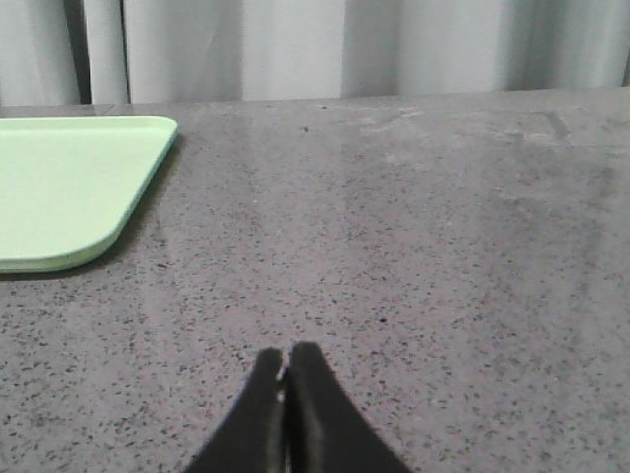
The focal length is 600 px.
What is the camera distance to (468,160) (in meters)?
0.466

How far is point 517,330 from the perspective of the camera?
26.9 cm

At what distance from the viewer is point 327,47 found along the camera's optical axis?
0.636 m

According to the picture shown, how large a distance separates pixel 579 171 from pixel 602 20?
275 millimetres

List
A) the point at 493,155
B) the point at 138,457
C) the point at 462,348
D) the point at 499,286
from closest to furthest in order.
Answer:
the point at 138,457
the point at 462,348
the point at 499,286
the point at 493,155

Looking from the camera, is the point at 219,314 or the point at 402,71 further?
the point at 402,71

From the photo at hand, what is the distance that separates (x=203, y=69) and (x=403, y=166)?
0.297 m

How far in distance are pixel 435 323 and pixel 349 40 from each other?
0.436 m

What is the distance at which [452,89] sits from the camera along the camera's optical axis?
2.159 ft

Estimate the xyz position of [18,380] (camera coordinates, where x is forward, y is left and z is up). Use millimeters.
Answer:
(241, 120, -58)

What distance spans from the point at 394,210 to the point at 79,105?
427mm

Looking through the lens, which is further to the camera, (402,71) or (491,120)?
(402,71)

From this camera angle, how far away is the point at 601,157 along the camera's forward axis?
46.6 cm

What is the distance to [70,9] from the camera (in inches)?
24.49

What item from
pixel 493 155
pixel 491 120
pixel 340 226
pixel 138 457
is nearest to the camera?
pixel 138 457

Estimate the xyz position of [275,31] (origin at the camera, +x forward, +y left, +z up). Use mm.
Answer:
(628, 42, 215)

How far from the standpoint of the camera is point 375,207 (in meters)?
0.389

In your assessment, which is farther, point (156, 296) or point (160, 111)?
point (160, 111)

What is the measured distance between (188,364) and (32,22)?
1.681 ft

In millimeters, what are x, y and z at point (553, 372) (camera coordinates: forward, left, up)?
(245, -94, -53)

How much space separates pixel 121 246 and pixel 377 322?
0.524 feet

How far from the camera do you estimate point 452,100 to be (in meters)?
0.626

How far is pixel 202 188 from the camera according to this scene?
0.423 meters
